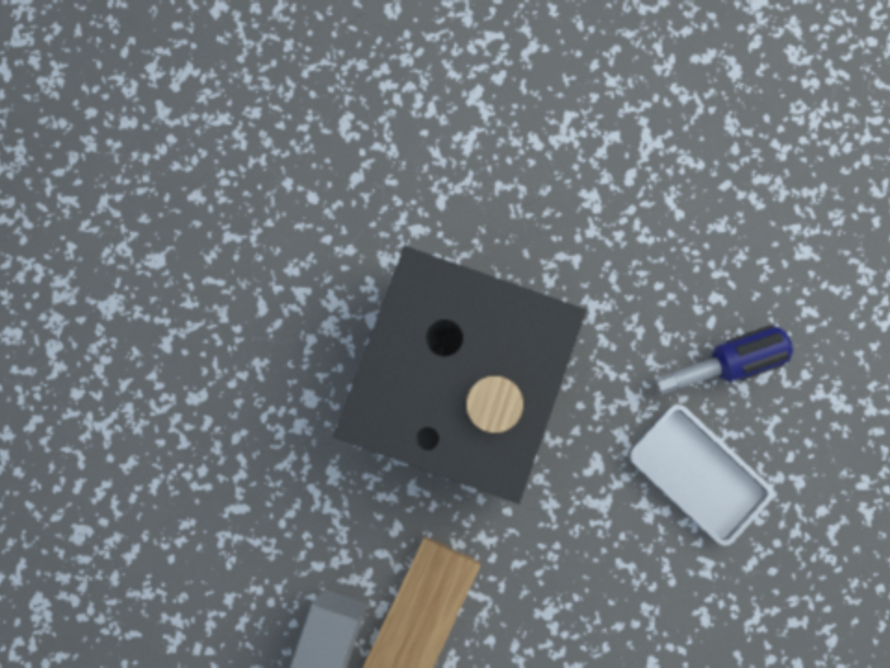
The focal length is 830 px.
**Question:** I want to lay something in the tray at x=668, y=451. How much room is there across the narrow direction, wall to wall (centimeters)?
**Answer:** 3.8

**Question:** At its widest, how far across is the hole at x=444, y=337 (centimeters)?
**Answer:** 1.9

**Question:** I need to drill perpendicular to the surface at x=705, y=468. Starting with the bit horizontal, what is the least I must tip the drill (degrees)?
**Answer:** 90

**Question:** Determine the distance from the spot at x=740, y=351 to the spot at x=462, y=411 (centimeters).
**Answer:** 16.4

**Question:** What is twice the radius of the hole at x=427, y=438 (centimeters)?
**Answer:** 1.2

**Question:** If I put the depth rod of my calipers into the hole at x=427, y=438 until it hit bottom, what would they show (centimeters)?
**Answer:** 1.2

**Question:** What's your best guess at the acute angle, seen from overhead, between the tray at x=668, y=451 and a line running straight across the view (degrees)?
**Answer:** 44

